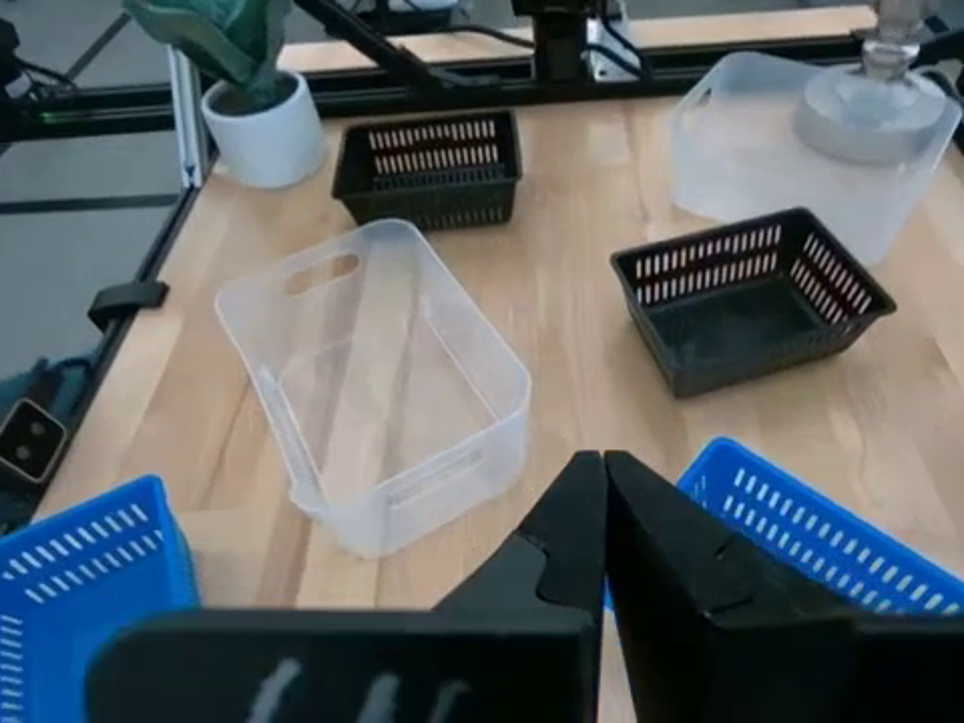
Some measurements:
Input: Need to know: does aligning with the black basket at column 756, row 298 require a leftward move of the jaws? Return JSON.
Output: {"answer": false}
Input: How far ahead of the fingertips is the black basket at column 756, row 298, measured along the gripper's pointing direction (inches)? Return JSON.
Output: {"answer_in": 14.9}
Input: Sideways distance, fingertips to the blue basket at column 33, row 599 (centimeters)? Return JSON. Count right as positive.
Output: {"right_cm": -29.1}
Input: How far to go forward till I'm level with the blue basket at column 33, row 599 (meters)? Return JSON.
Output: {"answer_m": 0.194}
